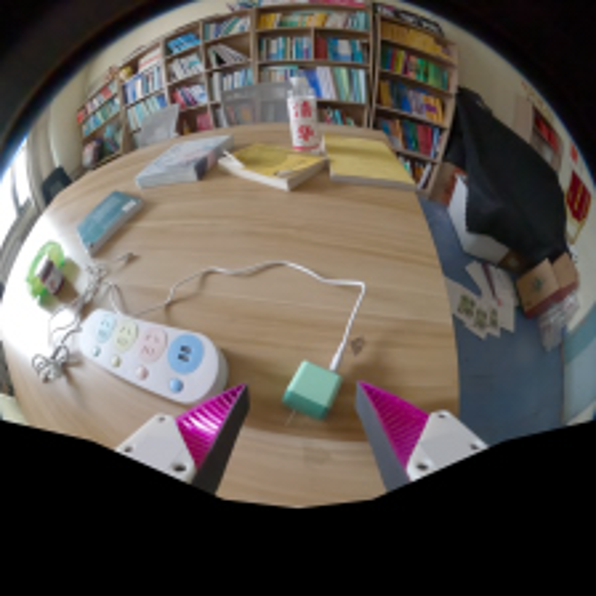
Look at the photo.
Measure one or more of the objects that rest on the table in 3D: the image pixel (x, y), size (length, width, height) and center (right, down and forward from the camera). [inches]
1. teal box: [312, 389]; [1.6, 1.6, 1.2]; [0.5, 3.3, 7.8] in

